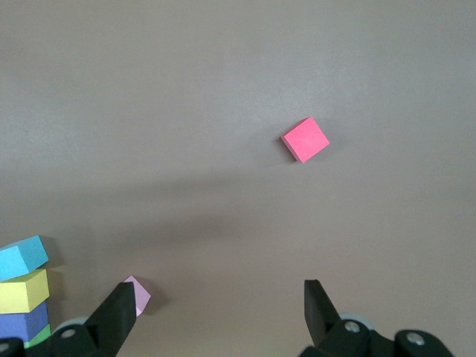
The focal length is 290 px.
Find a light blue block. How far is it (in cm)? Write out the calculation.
Pixel: (22, 256)
Edges: (15, 243), (25, 274)
Size in the image = √((25 - 15)² + (274 - 243)²) = 33 px
Physical size ≈ 6.3 cm
Distance from the camera = focal length × physical size / size in the image = 290 × 6.3 / 33 = 55.4 cm
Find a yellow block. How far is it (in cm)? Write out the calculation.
Pixel: (22, 293)
Edges: (23, 275), (25, 312)
Size in the image = √((25 - 23)² + (312 - 275)²) = 37 px
Physical size ≈ 7.1 cm
Distance from the camera = focal length × physical size / size in the image = 290 × 7.1 / 37 = 55.6 cm
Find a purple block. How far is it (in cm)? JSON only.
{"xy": [24, 326], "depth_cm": 56.0}
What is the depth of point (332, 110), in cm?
55.3
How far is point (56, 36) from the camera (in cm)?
54.0
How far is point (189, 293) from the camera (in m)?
0.614
